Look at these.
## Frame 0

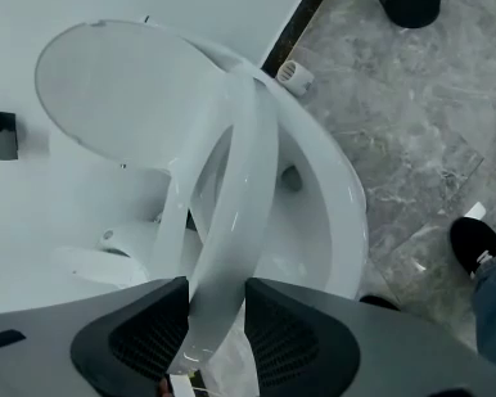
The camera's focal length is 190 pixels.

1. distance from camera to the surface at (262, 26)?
0.608 metres or so.
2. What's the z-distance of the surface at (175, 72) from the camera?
Close to 0.343 metres.
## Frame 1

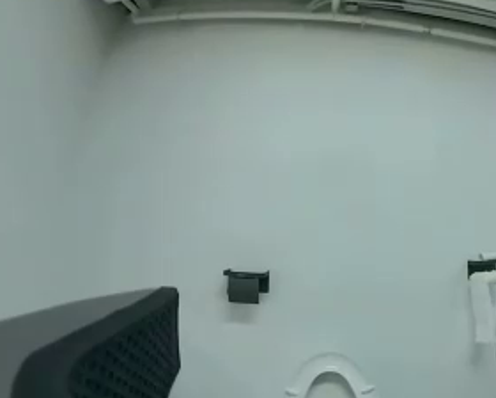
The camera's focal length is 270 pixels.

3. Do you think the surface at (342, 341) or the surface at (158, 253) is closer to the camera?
The surface at (342, 341) is closest.
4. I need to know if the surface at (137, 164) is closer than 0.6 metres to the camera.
no
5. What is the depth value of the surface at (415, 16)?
The depth is 1.180 metres.
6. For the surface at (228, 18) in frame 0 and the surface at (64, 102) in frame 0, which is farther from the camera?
The more distant is the surface at (228, 18) in frame 0.
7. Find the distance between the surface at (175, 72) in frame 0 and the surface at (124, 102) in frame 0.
Around 0.139 metres, point to point.
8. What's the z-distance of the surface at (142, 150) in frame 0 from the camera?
The surface at (142, 150) in frame 0 sits about 0.450 metres away.
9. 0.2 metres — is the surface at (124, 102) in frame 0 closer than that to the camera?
no
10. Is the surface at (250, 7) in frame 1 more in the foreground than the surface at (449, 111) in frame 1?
no
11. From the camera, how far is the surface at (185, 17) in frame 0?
0.470 metres.
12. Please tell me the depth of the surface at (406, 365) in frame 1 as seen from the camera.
That's 0.971 metres.
